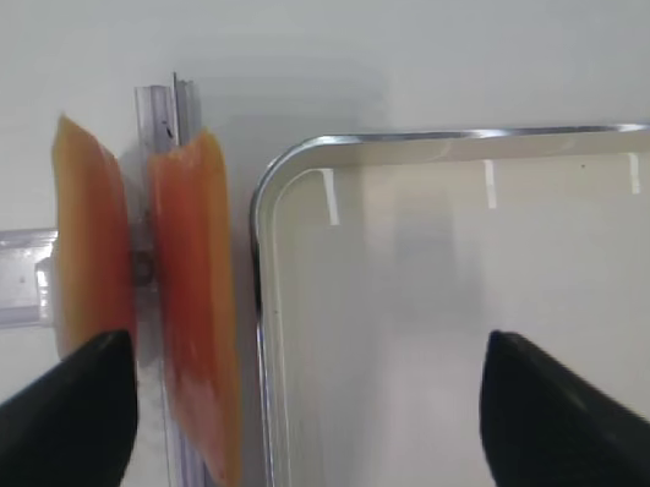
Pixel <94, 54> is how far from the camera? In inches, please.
Pixel <94, 54> sits about 8.5 in away.
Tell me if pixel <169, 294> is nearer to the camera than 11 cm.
no
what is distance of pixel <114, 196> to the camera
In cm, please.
Around 17.5 cm.
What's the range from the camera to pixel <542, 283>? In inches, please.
It's 10.4 in away.
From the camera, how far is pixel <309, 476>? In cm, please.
Maybe 24.8 cm.
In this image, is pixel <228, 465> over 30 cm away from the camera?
no
